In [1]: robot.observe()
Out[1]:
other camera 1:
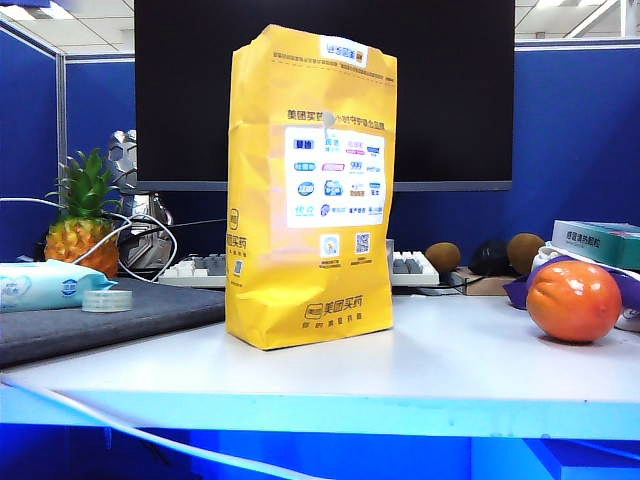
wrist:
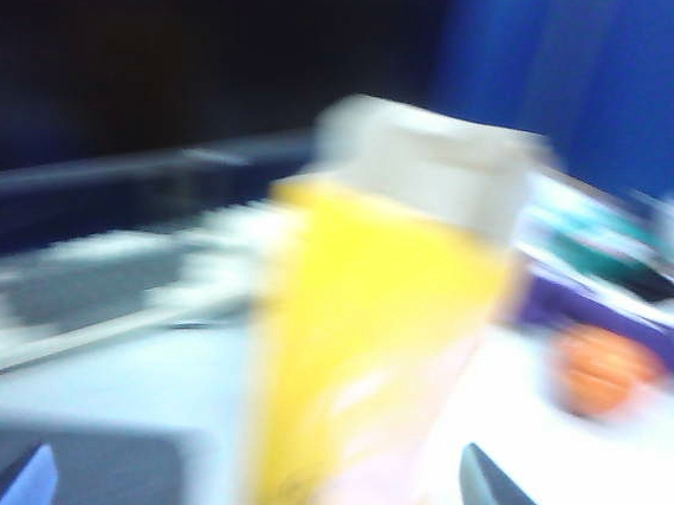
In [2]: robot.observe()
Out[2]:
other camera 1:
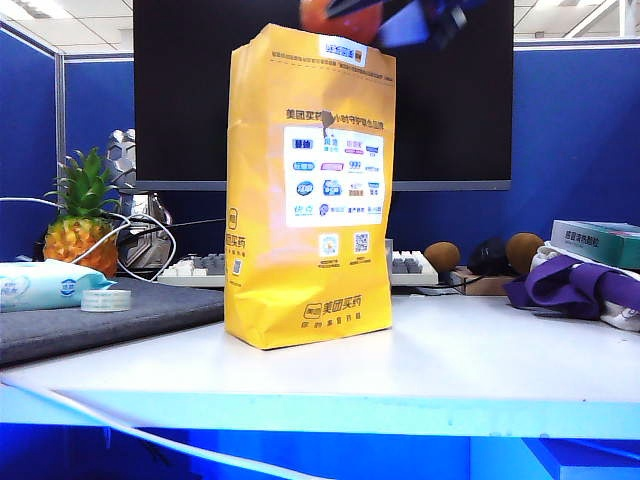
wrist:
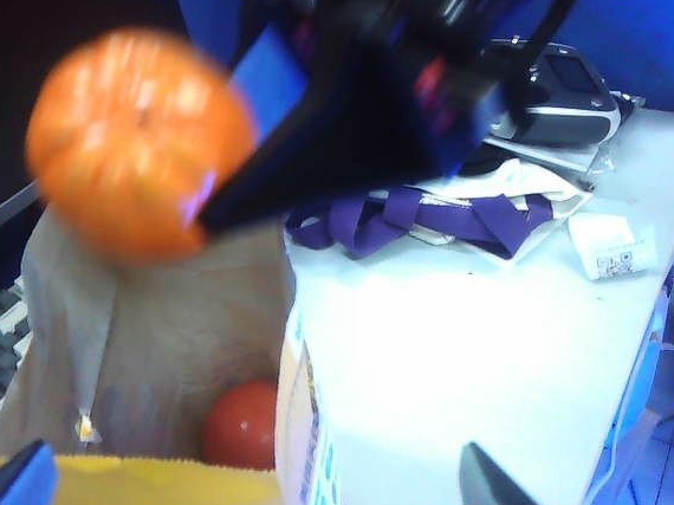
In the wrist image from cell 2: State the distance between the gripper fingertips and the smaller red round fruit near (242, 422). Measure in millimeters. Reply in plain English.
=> Straight-line range from the fingertips to the smaller red round fruit near (242, 422): 283 millimeters.
